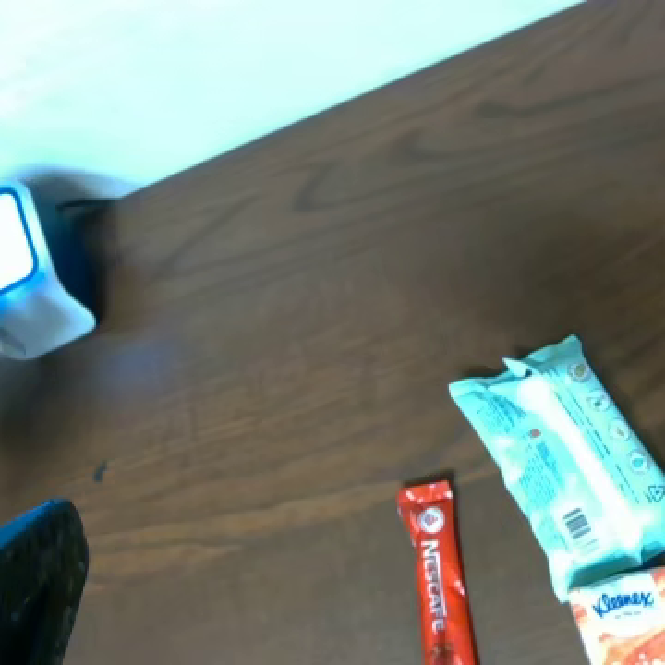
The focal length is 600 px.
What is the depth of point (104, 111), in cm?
49.9
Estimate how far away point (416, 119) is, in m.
0.50
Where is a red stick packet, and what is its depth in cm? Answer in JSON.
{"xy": [427, 499], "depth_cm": 36.5}
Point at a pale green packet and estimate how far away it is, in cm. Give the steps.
Location: (608, 514)
Edge pixels: (511, 492), (630, 429)
Span in the image = sqrt((630 - 511)^2 + (492 - 429)^2) = 135 px
Real span ≈ 7.4 cm
Distance from the camera = focal length * real span / span in the image = 600 * 7.4 / 135 = 32.9 cm
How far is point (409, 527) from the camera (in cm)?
36.5
